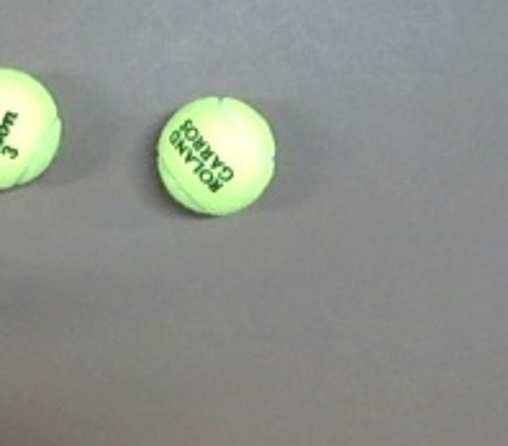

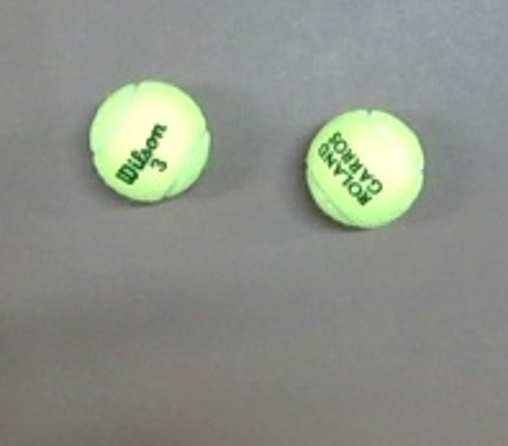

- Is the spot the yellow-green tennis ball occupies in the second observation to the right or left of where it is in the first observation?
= right
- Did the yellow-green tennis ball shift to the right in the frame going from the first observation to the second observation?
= yes
